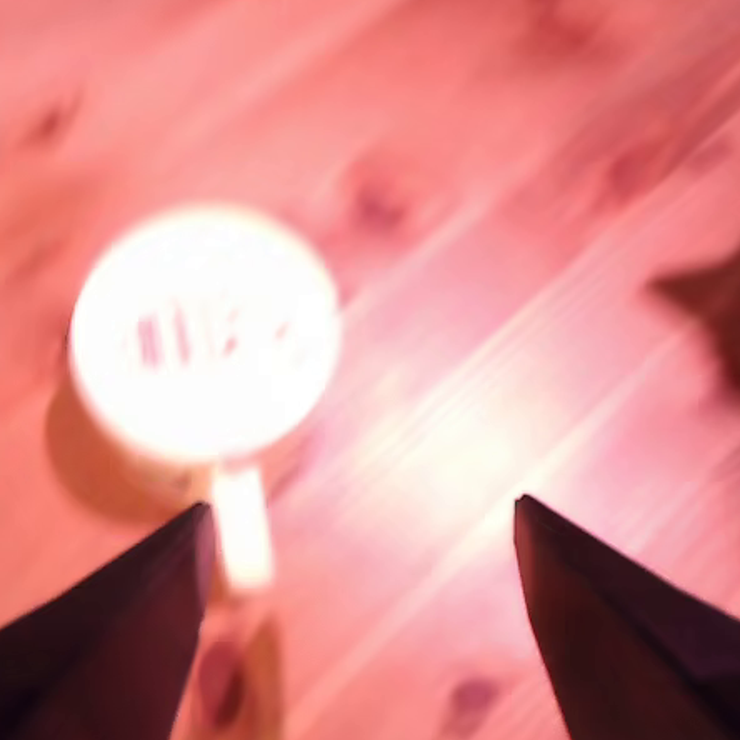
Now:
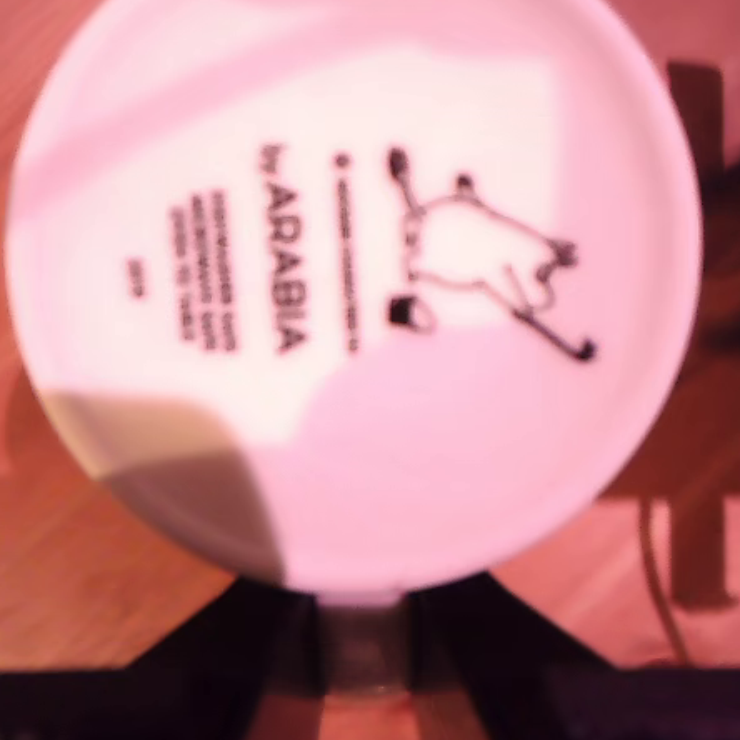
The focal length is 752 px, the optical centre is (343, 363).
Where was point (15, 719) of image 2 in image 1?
on the gripper
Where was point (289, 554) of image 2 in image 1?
moved
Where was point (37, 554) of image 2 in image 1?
out of view
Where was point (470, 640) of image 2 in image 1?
on the gripper
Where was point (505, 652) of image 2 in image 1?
on the gripper
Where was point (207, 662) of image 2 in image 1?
on the gripper
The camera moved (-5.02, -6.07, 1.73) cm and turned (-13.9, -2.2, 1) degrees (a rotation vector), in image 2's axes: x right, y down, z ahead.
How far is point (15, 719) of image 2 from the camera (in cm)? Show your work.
Same point in image 1: it moves with the camera, so can't triangulate
Depth ≈ 5.4 cm
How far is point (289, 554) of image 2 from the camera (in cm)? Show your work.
Same point in image 1: it moved, so can't triangulate
Depth ≈ 7.8 cm
